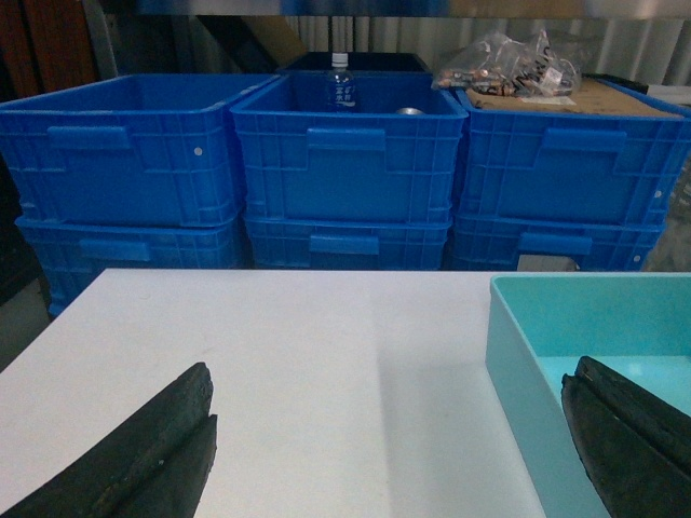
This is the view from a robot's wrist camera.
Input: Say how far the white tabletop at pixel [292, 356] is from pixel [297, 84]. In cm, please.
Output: Just about 67.0 cm.
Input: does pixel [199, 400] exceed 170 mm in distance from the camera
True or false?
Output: False
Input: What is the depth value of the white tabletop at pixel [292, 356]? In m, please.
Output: It's about 0.473 m away.
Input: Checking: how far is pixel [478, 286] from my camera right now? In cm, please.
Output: Close to 59.4 cm.
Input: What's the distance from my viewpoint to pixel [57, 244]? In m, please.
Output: The depth is 0.638 m.
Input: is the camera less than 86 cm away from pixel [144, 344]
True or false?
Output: True
